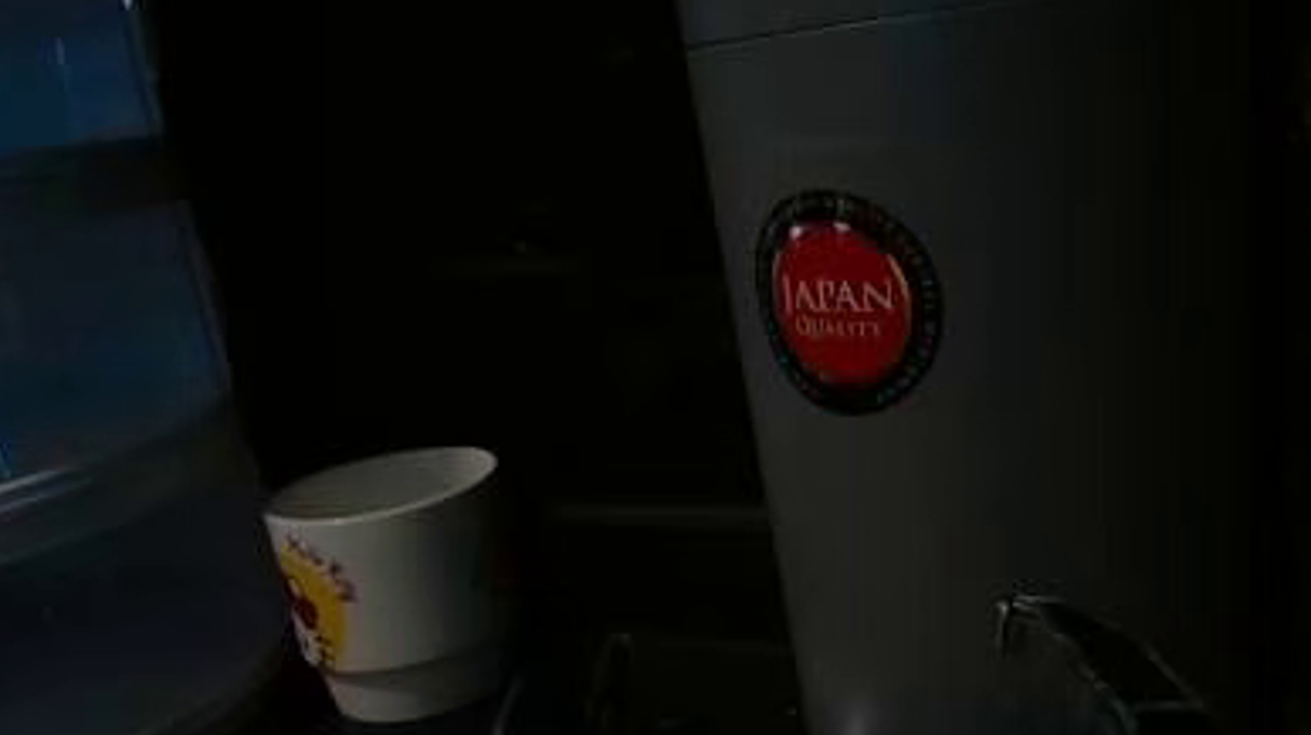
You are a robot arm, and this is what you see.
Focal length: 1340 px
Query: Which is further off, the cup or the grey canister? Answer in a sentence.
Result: That's the cup.
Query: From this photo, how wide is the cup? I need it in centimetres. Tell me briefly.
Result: Best guess: 7.4 cm.
